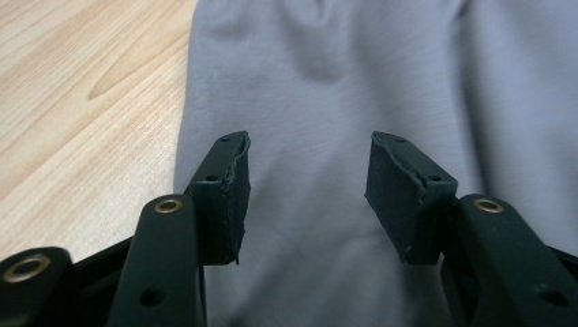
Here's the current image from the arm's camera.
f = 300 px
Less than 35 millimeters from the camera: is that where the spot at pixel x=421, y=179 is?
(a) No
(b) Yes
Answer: (a)
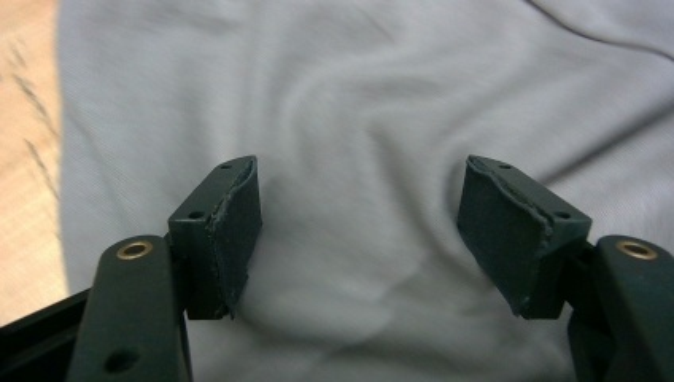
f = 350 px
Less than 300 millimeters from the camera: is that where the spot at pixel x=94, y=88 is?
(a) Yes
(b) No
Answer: (a)
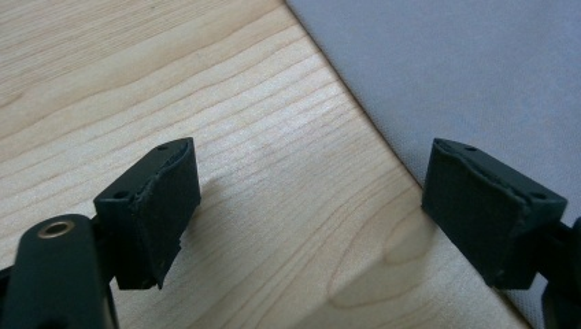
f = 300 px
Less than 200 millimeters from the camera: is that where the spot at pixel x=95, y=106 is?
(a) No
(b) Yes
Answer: (b)
